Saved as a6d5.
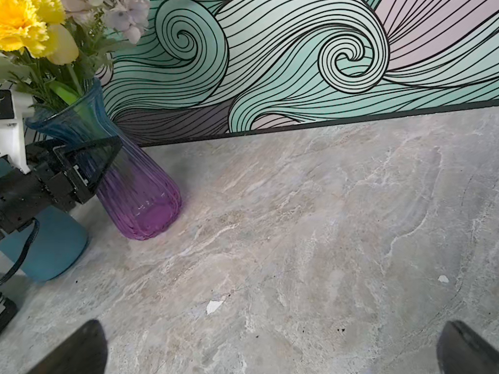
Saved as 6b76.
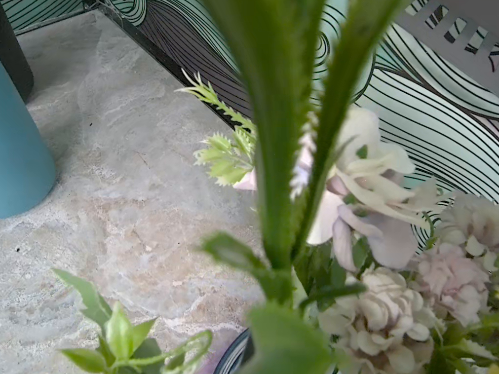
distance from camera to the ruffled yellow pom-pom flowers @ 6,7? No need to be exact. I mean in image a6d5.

It's roughly 29 centimetres from the lens.

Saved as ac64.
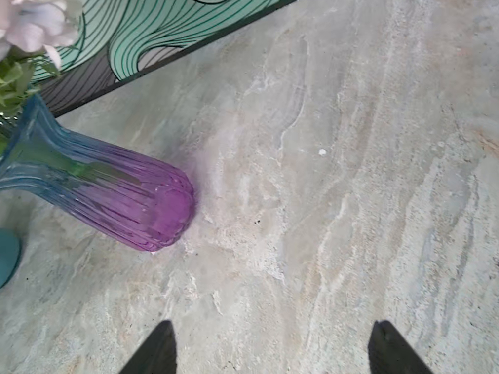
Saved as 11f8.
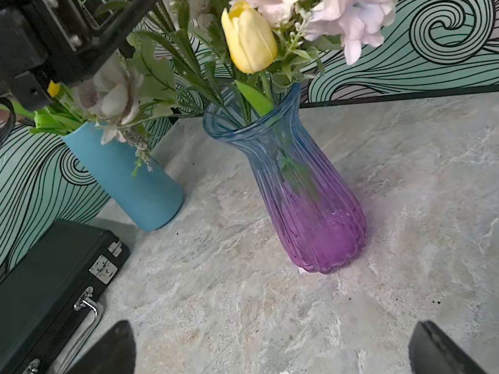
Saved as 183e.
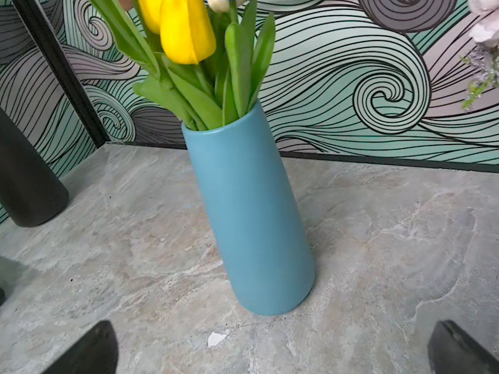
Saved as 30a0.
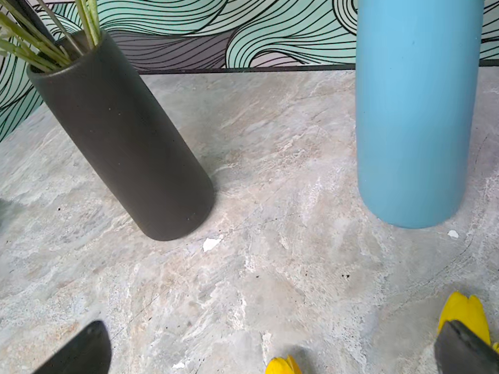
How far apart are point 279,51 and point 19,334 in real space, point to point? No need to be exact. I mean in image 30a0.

Around 52 centimetres.

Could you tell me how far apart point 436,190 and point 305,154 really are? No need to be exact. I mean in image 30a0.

It's about 18 centimetres.

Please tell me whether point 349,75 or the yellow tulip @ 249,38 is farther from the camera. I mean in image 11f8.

Probably point 349,75.

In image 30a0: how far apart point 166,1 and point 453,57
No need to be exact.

Somewhere around 54 centimetres.

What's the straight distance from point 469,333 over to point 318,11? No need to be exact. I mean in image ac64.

Somewhere around 41 centimetres.

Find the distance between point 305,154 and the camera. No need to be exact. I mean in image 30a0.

Roughly 43 centimetres.

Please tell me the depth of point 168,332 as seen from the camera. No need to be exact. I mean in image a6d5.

That's 41 centimetres.

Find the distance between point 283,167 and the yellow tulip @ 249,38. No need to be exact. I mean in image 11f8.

I'd say 14 centimetres.

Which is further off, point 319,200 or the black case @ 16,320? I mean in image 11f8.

The black case @ 16,320 is the farther one.

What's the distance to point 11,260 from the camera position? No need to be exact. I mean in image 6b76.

39 centimetres, roughly.

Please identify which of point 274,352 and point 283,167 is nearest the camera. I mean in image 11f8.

That's point 283,167.

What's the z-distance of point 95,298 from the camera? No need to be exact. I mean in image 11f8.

Looks like 57 centimetres.

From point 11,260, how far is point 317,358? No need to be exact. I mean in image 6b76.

About 41 centimetres apart.

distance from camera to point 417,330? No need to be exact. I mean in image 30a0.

Estimated at 28 centimetres.

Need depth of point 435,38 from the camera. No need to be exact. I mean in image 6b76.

The camera is 18 centimetres from point 435,38.

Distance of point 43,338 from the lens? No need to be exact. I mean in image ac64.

Point 43,338 sits about 51 centimetres away.

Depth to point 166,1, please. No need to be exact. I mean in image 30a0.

59 centimetres from the camera.

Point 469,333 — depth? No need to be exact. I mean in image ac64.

I'd say 27 centimetres.

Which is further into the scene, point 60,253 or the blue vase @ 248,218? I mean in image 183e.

That's point 60,253.

